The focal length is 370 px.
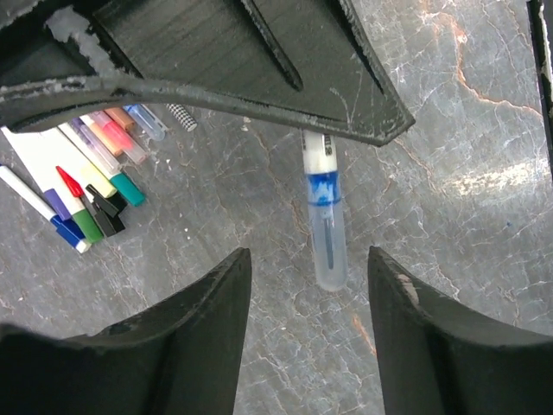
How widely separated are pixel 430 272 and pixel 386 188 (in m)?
0.08

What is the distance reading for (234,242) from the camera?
325 mm

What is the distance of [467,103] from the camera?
0.826 ft

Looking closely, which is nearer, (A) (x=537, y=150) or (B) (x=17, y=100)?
(B) (x=17, y=100)

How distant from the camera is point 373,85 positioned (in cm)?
10.8

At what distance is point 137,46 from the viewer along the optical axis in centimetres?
9.7

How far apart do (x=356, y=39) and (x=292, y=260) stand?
23.1 centimetres

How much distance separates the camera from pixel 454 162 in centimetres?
26.3

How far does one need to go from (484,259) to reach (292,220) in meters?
0.15

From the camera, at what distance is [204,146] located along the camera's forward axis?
313mm

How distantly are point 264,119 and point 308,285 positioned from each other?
22.9 centimetres

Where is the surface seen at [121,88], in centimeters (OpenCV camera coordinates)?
(-3.6, -2.8, 9.2)

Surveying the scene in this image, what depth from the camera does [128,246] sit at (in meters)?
0.35

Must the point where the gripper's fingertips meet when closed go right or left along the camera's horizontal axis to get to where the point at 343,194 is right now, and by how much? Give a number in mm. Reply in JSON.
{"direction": "right", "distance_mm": 40}

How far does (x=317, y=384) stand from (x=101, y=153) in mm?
274

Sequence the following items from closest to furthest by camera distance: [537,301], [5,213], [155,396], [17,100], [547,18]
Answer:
[155,396], [17,100], [547,18], [537,301], [5,213]

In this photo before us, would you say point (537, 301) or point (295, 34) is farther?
point (537, 301)

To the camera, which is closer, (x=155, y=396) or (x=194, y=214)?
(x=155, y=396)

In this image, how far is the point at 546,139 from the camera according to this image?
0.24 metres

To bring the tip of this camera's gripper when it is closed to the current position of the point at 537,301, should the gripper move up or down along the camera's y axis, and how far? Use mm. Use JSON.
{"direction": "down", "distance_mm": 53}

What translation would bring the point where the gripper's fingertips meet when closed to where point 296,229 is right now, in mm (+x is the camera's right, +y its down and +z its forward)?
(4, -1, 159)

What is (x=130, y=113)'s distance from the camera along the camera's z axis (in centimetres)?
31.4

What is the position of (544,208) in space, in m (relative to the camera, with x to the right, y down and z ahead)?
(0.195, 0.001, 0.252)

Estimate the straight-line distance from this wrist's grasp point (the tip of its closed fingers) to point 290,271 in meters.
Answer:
0.17

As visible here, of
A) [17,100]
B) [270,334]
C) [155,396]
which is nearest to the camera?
[155,396]

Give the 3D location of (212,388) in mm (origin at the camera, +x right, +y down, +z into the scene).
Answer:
(-15, 42, 89)

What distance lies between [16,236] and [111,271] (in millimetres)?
104
